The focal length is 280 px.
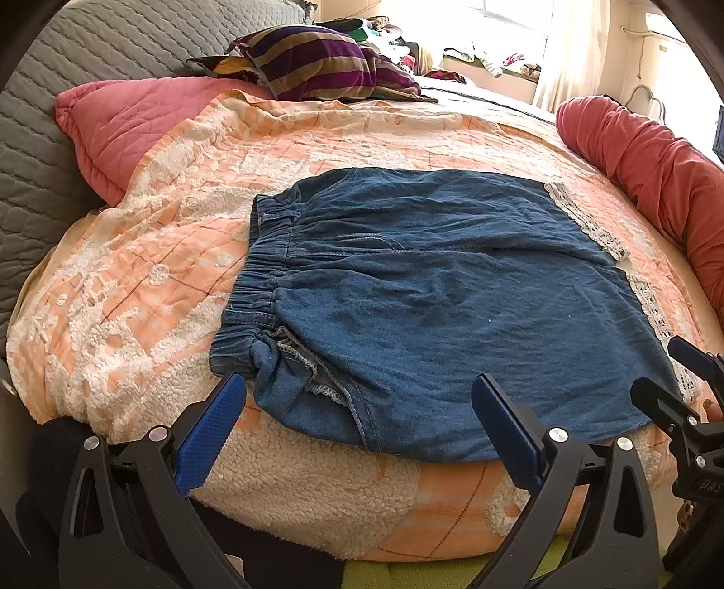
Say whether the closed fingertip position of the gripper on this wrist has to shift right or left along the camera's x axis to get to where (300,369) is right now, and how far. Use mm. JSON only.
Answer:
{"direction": "left", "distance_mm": 33}

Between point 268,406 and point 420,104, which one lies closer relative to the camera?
point 268,406

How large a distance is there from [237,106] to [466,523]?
67.8 centimetres

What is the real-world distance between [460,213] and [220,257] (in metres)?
0.262

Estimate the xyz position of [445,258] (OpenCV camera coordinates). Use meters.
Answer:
(0.072, -0.034, 0.225)

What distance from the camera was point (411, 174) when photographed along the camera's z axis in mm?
346

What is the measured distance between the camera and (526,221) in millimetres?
297

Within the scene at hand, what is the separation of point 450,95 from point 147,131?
44.04 inches

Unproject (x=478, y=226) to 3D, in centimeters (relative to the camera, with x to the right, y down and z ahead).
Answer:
(12.3, -7.5, 26.2)

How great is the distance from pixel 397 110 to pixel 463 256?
507 mm

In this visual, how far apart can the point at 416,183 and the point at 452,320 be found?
7.79 inches

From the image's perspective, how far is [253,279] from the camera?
7.73 inches

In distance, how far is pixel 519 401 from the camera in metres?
0.155

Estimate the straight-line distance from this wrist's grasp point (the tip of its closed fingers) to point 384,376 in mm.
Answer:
23

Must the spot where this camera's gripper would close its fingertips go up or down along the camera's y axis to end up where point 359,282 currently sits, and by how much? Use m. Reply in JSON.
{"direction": "up", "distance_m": 0.047}

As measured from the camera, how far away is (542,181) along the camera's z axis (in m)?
0.416

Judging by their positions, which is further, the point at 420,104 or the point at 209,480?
the point at 420,104

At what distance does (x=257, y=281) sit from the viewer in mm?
194

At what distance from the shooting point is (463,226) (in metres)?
0.266

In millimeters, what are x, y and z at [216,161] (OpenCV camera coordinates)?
(-246, -237, 393)

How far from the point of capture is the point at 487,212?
0.301m

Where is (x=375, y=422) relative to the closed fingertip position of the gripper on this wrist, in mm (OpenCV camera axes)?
(8, 28, 1)

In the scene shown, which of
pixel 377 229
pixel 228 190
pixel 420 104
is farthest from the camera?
pixel 420 104

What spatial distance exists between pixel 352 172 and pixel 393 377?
0.263 meters

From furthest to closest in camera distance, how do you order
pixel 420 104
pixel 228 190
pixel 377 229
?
pixel 420 104 > pixel 228 190 > pixel 377 229

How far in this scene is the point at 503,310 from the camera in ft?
0.663

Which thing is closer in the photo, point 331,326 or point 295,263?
point 331,326
